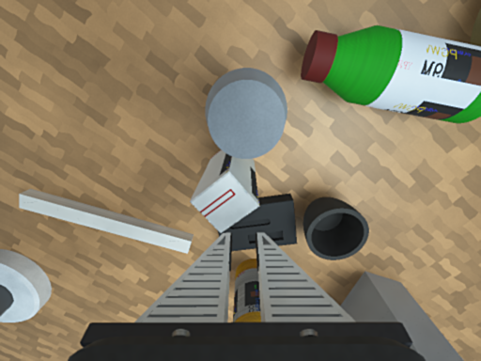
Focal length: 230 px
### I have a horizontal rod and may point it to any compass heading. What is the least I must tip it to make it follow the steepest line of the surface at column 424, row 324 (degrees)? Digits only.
90

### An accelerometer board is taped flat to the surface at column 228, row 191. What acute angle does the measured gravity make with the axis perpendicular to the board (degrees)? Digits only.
0

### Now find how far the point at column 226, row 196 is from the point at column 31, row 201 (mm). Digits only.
208

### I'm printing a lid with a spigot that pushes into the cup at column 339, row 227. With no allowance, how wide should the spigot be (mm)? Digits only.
43

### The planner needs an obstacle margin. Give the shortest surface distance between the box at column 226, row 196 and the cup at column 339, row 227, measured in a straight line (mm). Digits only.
62

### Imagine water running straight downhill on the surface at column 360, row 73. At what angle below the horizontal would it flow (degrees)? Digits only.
31

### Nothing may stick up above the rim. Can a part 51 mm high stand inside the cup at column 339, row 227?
no

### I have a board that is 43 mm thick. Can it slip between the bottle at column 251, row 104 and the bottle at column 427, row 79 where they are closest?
no

